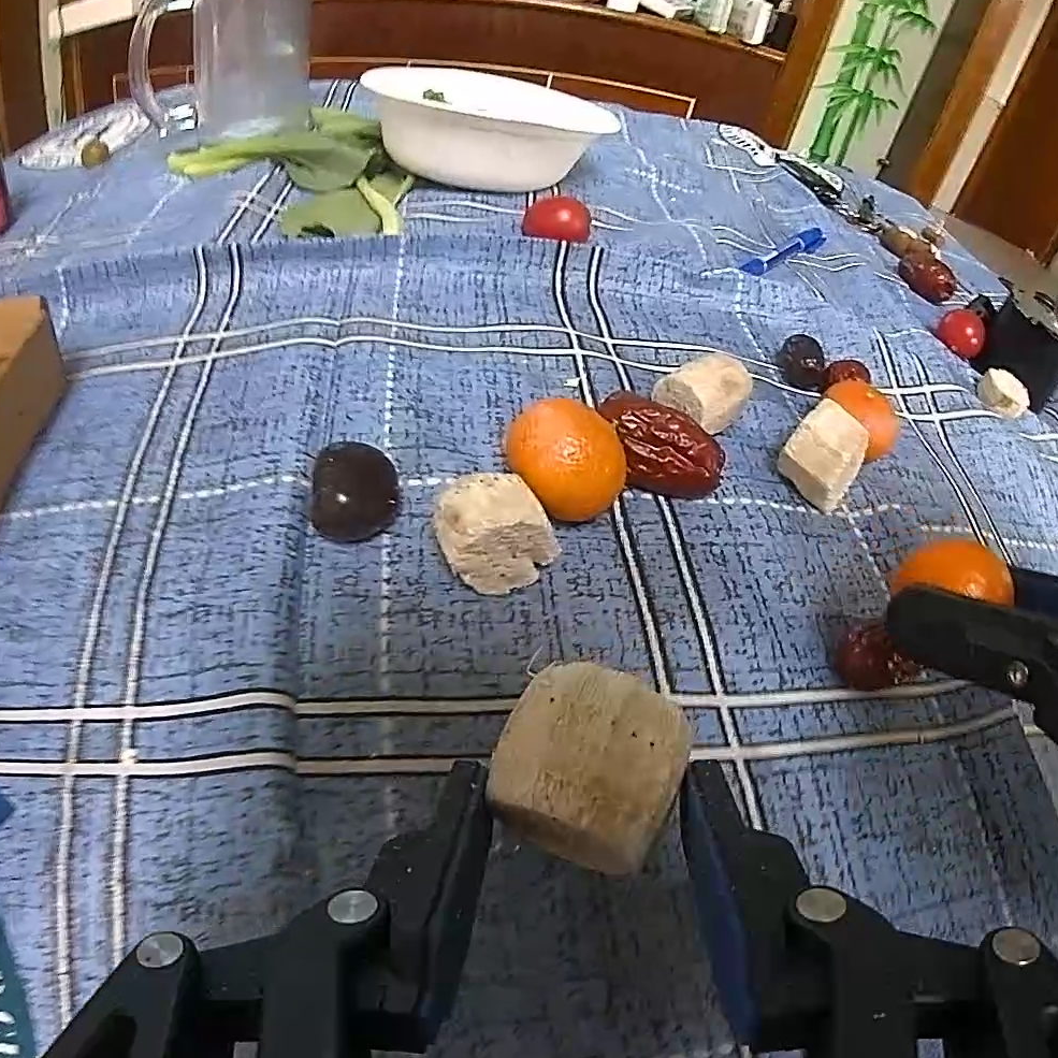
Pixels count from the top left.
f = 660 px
> If the photo is rotated 180 degrees, on which side of the dark red date at 871,654 does the pale beige chunk appear, right or left?
Right.
> Would the dark red date at 871,654 survive a crop that discards the left half of the image?
Yes.
> If a robot correctly reported which side of the wrinkled red date at 662,445 the dark round fruit at 353,491 is on, what did it report, left or right?
Left.
> Which of the dark round fruit at 353,491 or the pale beige chunk could a straight wire from the camera reach using the shorter length?
The pale beige chunk.
> Would denying that the pale beige chunk is to the right of the dark round fruit at 353,491 be a mistake?
Yes.
> Suppose a radar at the camera lens pinged once. Would the echo off the pale beige chunk arrive before the echo off the wrinkled red date at 662,445?
Yes.
